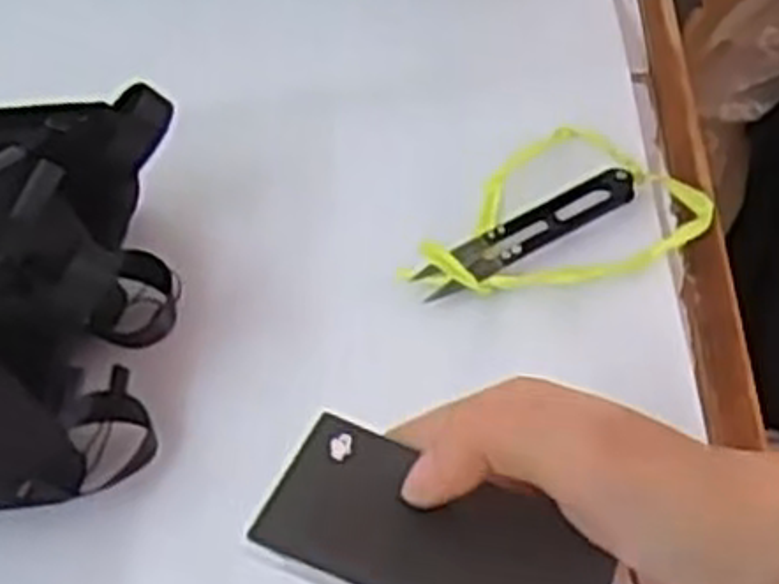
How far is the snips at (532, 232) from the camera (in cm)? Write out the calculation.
Opposite edges: (463, 268), (634, 180)
Physical span ≈ 8.2 cm
Apparent span = √((634 - 463)² + (268 - 180)²) = 192 px
Focal length ≈ 1240 px
Distance from the camera = focal length · physical span / apparent span = 1240 · 8.2 / 192 = 53.0 cm
